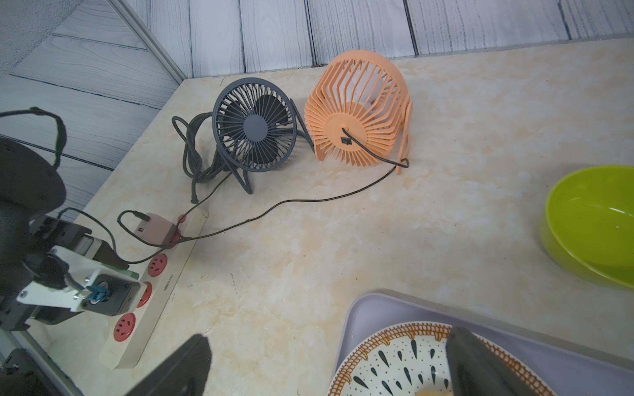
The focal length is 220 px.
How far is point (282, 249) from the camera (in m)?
0.334
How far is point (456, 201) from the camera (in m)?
0.287
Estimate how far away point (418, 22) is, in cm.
40.9
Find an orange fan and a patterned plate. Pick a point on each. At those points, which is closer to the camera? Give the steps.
Orange fan: at (360, 96), depth ≈ 28.3 cm
Patterned plate: at (397, 363), depth ≈ 21.7 cm
Depths: 21.7 < 28.3
Answer: patterned plate
